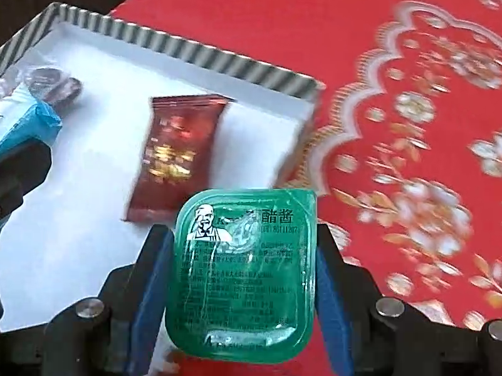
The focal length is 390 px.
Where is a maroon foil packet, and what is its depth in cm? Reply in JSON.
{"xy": [185, 121], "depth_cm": 20.9}
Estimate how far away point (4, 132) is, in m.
0.124
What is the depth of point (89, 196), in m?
0.209
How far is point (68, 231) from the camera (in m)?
0.195
